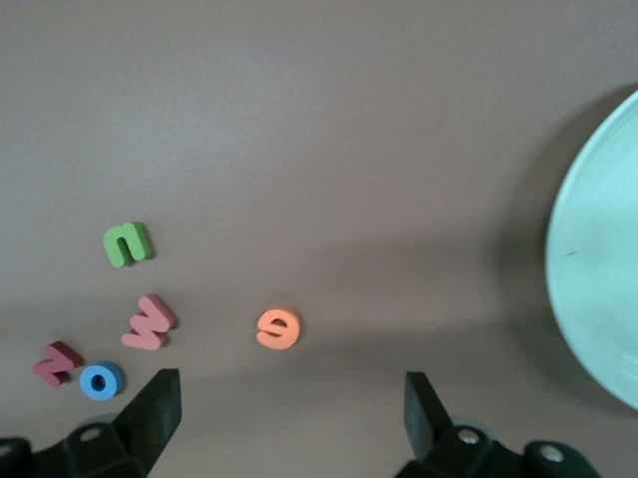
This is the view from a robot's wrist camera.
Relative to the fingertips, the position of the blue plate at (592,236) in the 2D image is higher.
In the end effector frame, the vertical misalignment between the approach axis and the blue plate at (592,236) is 2.2 inches up.
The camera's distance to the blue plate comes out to 8.4 inches.
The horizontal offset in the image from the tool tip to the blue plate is 6.4 inches right.
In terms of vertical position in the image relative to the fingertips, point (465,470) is further down.
